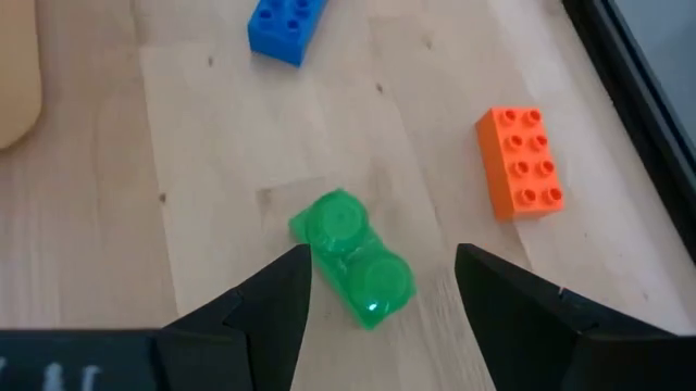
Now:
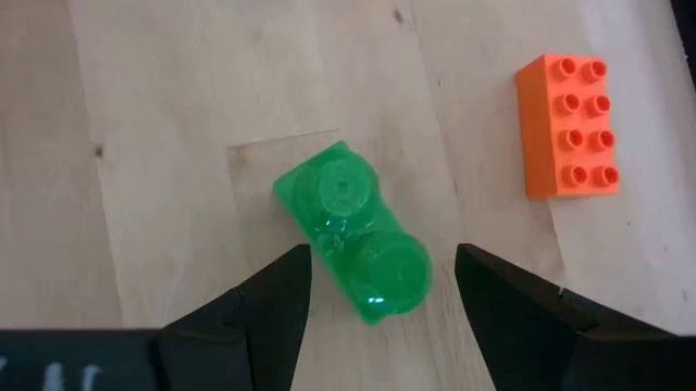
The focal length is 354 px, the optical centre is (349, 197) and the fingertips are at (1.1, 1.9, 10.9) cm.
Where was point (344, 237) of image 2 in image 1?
[345, 259]
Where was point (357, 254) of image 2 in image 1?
[355, 271]
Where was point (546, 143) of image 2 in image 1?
[502, 174]
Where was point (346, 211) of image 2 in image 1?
[344, 236]
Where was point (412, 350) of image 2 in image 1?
[412, 351]
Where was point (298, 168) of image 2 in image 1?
[309, 206]
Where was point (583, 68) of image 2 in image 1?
[523, 116]
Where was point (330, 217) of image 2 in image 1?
[332, 243]
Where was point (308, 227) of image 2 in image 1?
[318, 252]
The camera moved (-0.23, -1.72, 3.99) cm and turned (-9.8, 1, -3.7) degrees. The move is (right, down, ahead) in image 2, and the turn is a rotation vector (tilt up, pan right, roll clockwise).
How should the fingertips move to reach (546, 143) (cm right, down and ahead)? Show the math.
Match in image 1: (502, 174)
Lens distortion: small
Corrected for the turn = (502, 174) rotated by (9.8, -1, 3.7) degrees = (501, 122)
Disparity in x = 501 - 546 = -45 px
Pixels from centre = 501 - 349 = 152 px
Depth = (focal length × move right - pixels from centre × move ahead) / disparity = (354 × (-0.23) - 152 × 3.99) / (-45) = (-81.42 - 606.48) / (-45) = -687.9 / (-45) = 15.3 cm
Right of the camera = (x - centre x) × depth / focal length = (546 - 349) × 15.3 / 354 = 8.5 cm
Down from the camera = (y - centre y) × depth / focal length = (143 - 197) × 15.3 / 354 = -2.3 cm
From the fingertips = (right, down, depth) - fingertips = (8.5, -2.3, 15.3) - (1.1, 1.9, 10.9) = (7.4, -4.2, 4.4) cm
Between the fingers? no
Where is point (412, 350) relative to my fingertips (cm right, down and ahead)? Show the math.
Match in image 1: (412, 351)
Lens distortion: small
Corrected for the turn = (412, 351) rotated by (9.8, -1, 3.7) degrees = (395, 286)
Disparity in y = 286 - 350 = -64 px
Pixels from centre = 286 - 197 = 89 px
Depth = (focal length × move down - pixels from centre × move ahead) / disparity = (354 × (-1.72) - 89 × 3.99) / (-64) = (-608.88 - 355.11) / (-64) = -963.99 / (-64) = 15.1 cm
Right of the camera = (x - centre x) × depth / focal length = (412 - 349) × 15.1 / 354 = 2.7 cm
Down from the camera = (y - centre y) × depth / focal length = (350 - 197) × 15.1 / 354 = 6.5 cm
From the fingertips = (right, down, depth) - fingertips = (2.7, 6.5, 15.1) - (1.1, 1.9, 10.9) = (1.6, 4.6, 4.2) cm
Between the fingers? no
